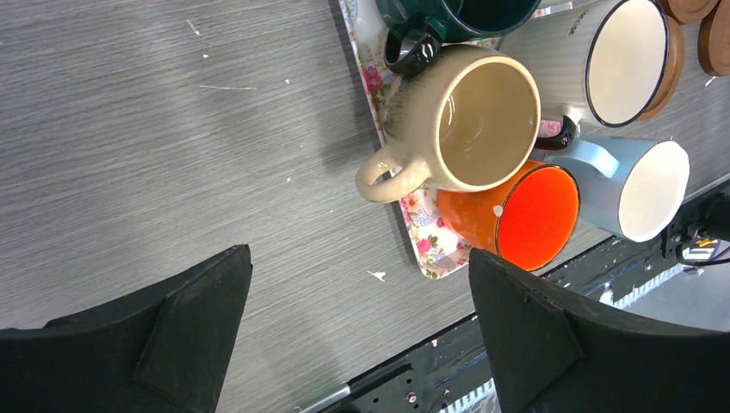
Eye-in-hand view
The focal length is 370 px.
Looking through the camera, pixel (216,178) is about 27.0 centimetres away.
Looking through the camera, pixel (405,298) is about 37.4 centimetres away.
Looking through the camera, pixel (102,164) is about 24.0 centimetres away.
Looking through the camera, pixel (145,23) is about 22.8 centimetres away.
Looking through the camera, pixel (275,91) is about 26.9 centimetres away.
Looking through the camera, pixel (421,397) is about 41.3 centimetres away.
